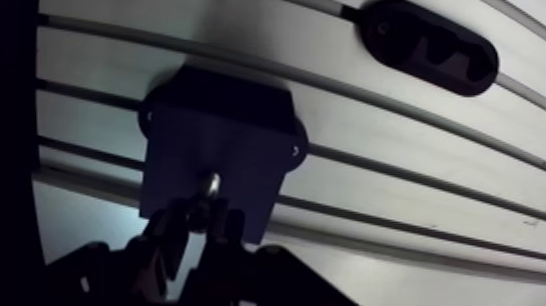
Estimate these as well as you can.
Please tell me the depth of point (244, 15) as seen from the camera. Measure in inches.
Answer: Maybe 8.9in.
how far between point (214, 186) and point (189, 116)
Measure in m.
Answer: Around 0.037m.
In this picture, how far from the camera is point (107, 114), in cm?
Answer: 26.1cm.
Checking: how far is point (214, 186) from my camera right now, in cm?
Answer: 19.3cm or so.
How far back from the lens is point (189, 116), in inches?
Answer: Around 7.3in.
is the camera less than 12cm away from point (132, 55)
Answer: No.
